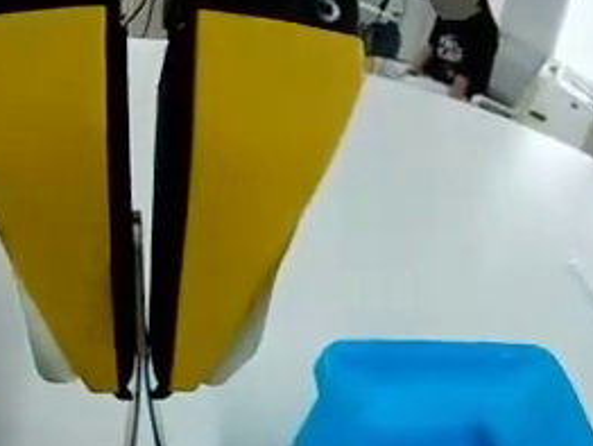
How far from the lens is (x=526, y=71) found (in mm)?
2108

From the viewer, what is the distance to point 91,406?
15.9cm

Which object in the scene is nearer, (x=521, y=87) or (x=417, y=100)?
(x=417, y=100)

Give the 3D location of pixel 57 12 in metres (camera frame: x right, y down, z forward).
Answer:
(-0.024, -0.025, 0.045)

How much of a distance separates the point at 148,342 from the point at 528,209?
1.646ft

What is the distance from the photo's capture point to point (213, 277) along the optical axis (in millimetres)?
56

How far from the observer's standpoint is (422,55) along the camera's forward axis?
2174 mm

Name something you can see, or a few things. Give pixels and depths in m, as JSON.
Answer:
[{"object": "container", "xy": [390, 415], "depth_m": 0.177}]

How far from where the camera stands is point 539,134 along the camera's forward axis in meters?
0.864

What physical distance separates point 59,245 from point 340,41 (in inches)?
1.63

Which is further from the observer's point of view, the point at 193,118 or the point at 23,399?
the point at 23,399

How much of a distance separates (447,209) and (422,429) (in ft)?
0.795

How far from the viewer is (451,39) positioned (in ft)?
6.641

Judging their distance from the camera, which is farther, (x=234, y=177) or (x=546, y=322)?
(x=546, y=322)

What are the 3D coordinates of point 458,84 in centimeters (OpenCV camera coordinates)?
(76.1, -64.1, 205.3)

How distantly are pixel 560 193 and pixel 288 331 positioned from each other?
52.2cm

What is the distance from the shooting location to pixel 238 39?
0.172 ft

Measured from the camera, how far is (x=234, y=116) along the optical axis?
0.054 metres
